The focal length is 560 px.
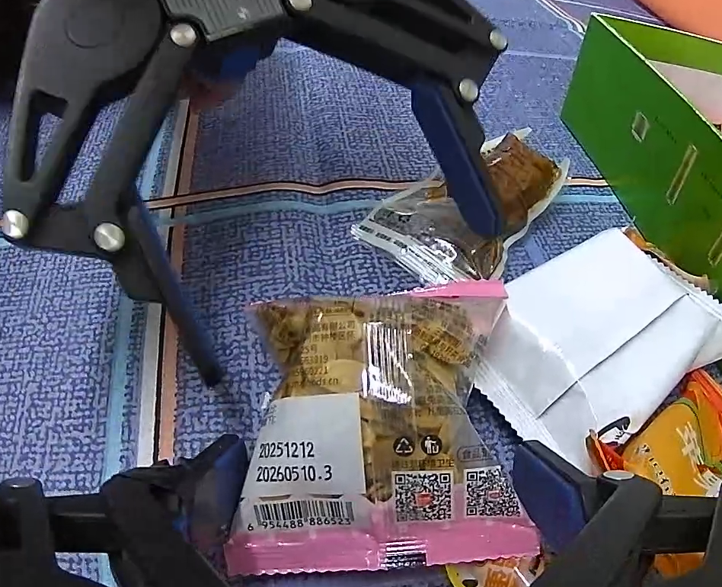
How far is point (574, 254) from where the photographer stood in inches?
7.31

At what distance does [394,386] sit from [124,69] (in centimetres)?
11.2

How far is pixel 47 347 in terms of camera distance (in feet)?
0.59

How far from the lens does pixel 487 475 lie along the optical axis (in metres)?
0.13

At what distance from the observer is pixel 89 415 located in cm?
16.4

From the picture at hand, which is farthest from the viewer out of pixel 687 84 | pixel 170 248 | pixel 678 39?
pixel 687 84

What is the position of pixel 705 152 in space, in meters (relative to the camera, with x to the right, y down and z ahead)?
(0.132, -0.055, 0.186)

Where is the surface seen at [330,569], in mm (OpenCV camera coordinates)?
(-7, 61, 116)

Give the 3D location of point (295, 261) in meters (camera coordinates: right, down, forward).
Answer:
(-0.025, -0.012, 0.215)

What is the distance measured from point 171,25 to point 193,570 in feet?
0.48

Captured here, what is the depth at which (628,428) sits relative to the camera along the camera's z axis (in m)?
0.15

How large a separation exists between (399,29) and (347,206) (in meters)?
0.08

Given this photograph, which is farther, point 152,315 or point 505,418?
point 152,315

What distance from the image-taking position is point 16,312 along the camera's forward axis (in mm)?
190

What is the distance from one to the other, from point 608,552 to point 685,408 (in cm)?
11.1

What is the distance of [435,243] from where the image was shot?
21.0 centimetres

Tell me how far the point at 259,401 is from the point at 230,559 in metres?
0.06

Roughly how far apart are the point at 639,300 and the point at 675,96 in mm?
96

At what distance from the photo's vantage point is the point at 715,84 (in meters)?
0.29

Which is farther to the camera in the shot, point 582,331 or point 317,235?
point 317,235

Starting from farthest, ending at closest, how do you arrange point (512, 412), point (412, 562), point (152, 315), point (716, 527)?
1. point (152, 315)
2. point (512, 412)
3. point (412, 562)
4. point (716, 527)

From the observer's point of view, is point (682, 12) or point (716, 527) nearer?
point (716, 527)

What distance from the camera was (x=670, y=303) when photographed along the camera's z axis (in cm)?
17.0
